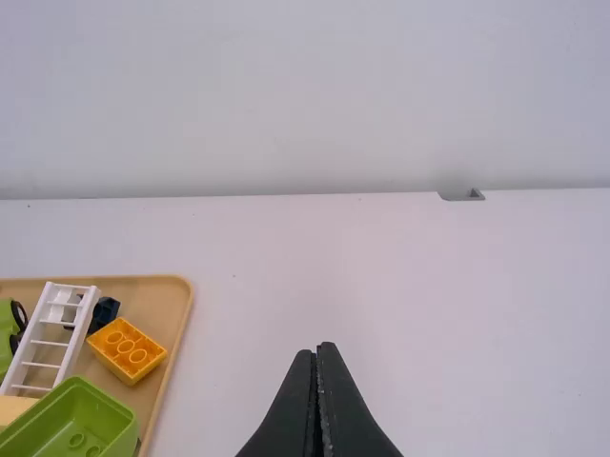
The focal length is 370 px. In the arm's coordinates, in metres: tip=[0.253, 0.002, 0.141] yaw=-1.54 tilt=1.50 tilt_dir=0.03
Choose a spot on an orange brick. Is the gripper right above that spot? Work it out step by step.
Orange brick: at (128, 350)
Going straight down, the gripper lands: below the image
Offset right in the image ≈ -0.147 m
Offset up in the image ≈ 0.142 m
Image right, in the arm's axes = (cos(yaw), sin(yaw)) = (cos(-1.54), sin(-1.54)) = (0.031, -1.000)
Image up, in the arm's axes = (-sin(yaw), cos(yaw)) = (1.000, 0.031)
Move = offset right · image right + offset up · image up = -0.147 · (0.031, -1.000) + 0.142 · (1.000, 0.031) = (0.137, 0.151) m
Goal = tip + move = (0.253, 0.002) + (0.137, 0.151) = (0.390, 0.153) m
Length of the move = √(0.137² + 0.151²) = 0.204 m
Lined up (within 0.02 m)? 0.204 ≥ 0.02, so no
